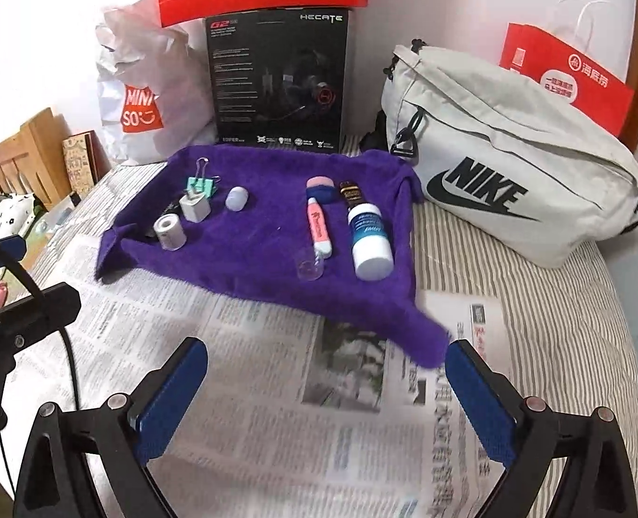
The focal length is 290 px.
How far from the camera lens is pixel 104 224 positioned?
340mm

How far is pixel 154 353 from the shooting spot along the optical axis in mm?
220

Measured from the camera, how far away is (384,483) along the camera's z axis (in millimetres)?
154

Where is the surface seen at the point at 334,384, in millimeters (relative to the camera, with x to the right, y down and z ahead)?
(11, 99, 212)

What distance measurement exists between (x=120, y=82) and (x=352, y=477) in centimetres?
58.1

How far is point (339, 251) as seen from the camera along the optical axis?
0.298m

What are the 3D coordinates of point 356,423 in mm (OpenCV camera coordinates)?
(27, 123, 190)

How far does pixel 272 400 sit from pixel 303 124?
1.236 ft

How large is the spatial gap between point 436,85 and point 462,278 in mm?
222

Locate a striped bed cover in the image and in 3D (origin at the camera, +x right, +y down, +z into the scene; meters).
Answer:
(556, 339), at (0.254, 0.087, 0.224)

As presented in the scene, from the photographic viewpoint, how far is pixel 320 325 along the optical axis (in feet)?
0.813

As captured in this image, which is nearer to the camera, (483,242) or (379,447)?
(379,447)

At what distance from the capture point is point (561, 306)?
0.251m

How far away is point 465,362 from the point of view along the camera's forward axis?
89 mm

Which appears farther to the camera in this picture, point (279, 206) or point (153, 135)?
point (153, 135)

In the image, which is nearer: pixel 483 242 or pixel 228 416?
pixel 228 416

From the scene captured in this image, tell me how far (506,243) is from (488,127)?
14.4 cm

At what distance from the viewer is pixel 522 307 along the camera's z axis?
0.255 meters
